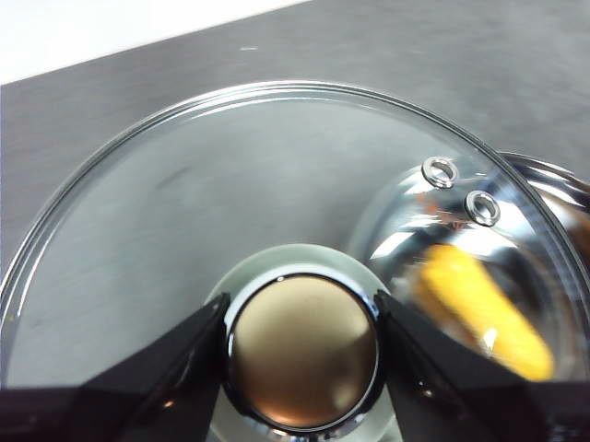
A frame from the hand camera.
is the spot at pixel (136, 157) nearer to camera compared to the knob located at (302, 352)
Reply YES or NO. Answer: NO
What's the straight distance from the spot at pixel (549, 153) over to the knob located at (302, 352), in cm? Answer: About 52.8 centimeters
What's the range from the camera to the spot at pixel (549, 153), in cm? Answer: About 51.8 centimeters
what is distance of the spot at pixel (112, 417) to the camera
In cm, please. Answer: About 6.5 centimeters
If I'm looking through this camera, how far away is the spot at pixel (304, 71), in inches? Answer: About 21.2 inches
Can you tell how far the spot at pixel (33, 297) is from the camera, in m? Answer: About 0.402 meters
